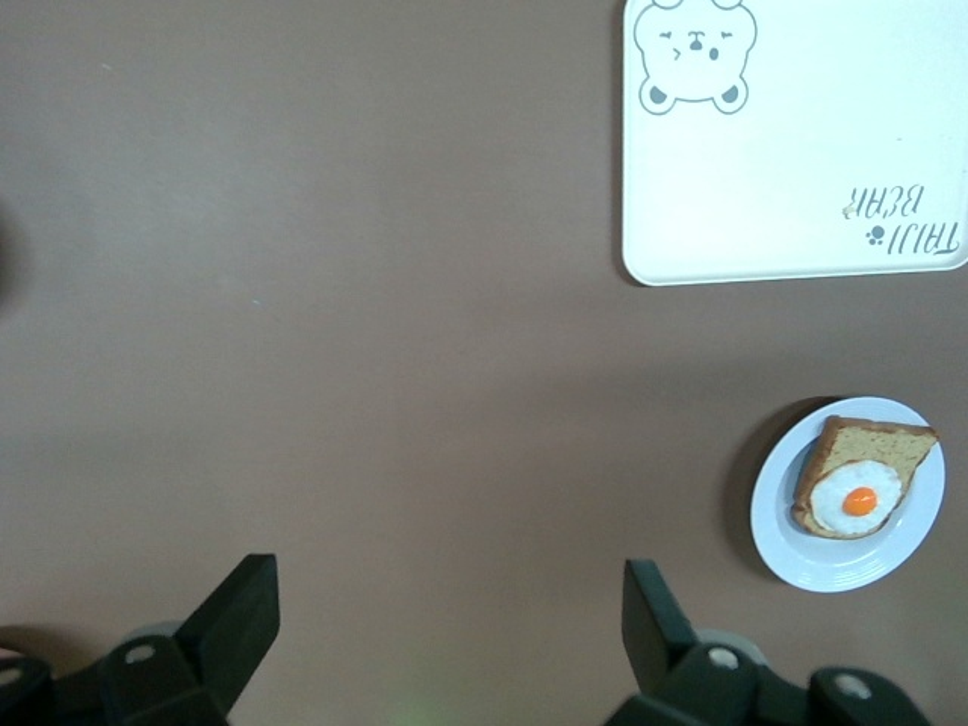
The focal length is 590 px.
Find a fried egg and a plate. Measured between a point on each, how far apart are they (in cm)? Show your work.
Fried egg: at (858, 495), depth ~ 59.6 cm
Plate: at (811, 563), depth ~ 63.0 cm
Gap across the image ~ 8.6 cm
Depth gap = 63.0 - 59.6 = 3.4 cm
Straight-line distance = sqrt(gap across the image**2 + depth gap**2) = sqrt(8.6**2 + 3.4**2) = 9.2 cm
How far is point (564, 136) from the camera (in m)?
0.528
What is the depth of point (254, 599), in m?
0.139
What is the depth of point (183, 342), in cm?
52.3
